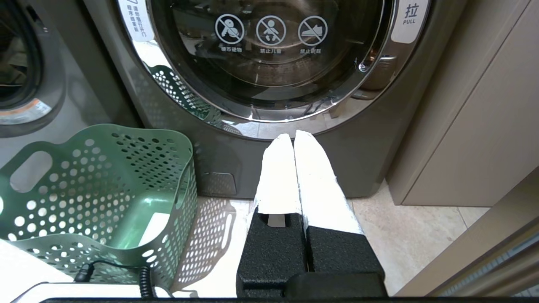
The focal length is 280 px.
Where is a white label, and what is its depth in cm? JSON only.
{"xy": [403, 32], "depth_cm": 47.1}
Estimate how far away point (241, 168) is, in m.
0.766
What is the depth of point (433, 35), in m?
0.487
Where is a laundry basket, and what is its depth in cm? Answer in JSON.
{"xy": [115, 188], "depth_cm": 78.8}
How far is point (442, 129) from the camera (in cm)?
63.2
